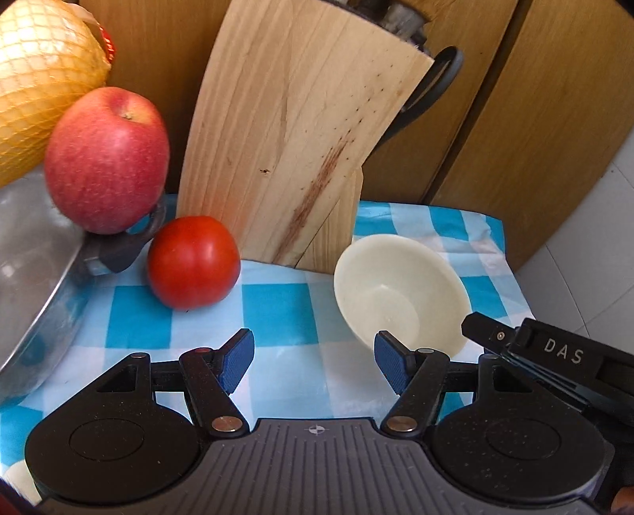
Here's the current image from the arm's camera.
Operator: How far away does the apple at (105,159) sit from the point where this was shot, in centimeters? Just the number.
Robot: 10.7
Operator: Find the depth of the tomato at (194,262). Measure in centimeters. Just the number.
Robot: 17.8
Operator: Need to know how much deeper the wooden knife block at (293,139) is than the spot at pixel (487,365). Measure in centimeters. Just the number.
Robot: 8.0
